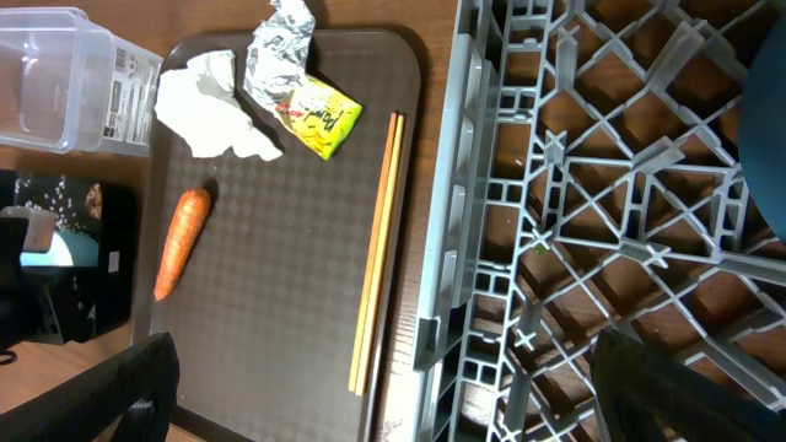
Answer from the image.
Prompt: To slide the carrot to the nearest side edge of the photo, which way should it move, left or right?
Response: Left.

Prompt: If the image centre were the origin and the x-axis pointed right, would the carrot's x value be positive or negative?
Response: Negative.

